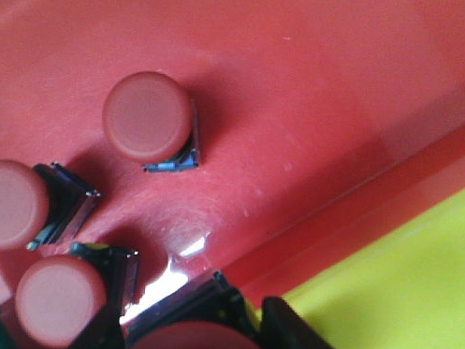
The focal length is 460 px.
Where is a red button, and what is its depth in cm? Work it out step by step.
Pixel: (148, 109)
Endpoints: (147, 72), (147, 162)
Span in pixels = 162 − 72 = 90 px
Physical span ≈ 3.7 cm
Depth = focal length × physical span / span in pixels = 460 × 3.7 / 90 = 18.9 cm
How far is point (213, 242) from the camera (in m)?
0.261
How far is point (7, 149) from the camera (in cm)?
27.6
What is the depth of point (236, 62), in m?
0.260
